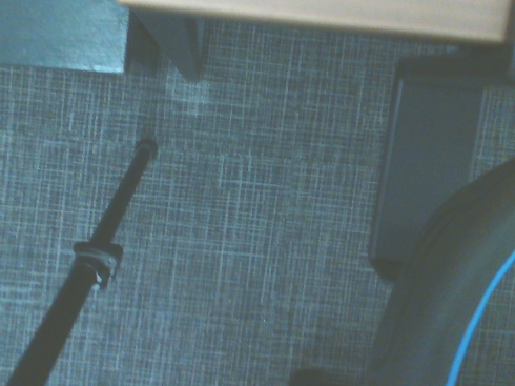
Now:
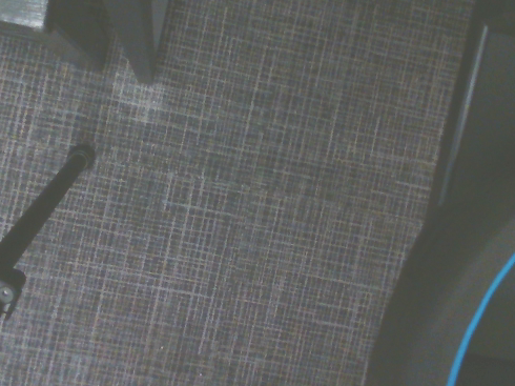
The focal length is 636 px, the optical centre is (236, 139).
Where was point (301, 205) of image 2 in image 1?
[337, 172]
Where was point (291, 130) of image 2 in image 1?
[323, 108]
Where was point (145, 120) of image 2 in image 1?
[196, 112]
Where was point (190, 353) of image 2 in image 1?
[254, 305]
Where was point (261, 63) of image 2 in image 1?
[290, 52]
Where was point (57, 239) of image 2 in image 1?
[133, 219]
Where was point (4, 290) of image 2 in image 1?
[110, 260]
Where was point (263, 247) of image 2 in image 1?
[308, 211]
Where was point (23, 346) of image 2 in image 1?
[115, 308]
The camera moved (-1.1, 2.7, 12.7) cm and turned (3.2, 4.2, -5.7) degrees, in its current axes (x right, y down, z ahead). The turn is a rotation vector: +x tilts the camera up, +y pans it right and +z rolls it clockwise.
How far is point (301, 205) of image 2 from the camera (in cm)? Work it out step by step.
In image 1: (337, 172)
Lens distortion: small
With the camera's turn undone = (337, 172) rotated by (-3.2, -4.2, 5.7) degrees = (285, 215)
Disparity in x = 285 - 301 = -16 px
Pixels from centre = 285 - 236 = 49 px
Depth = (focal length * move right - pixels from centre * move ahead) / disparity = (636 * (-1.1) - 49 * 12.7) / (-16) = (-699.6 - 622.3) / (-16) = -1321.9 / (-16) = 82.6 cm
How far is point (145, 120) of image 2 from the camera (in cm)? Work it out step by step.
In image 1: (196, 112)
Lens distortion: small
With the camera's turn undone = (196, 112) rotated by (-3.2, -4.2, 5.7) degrees = (150, 141)
Disparity in y = 141 - 120 = 21 px
Pixels from centre = 141 - 139 = 2 px
Depth = (focal length * move down - pixels from centre * move ahead) / disparity = (636 * 2.7 - 2 * 12.7) / 21 = (1717.2 - 25.4) / 21 = 1691.8 / 21 = 80.6 cm
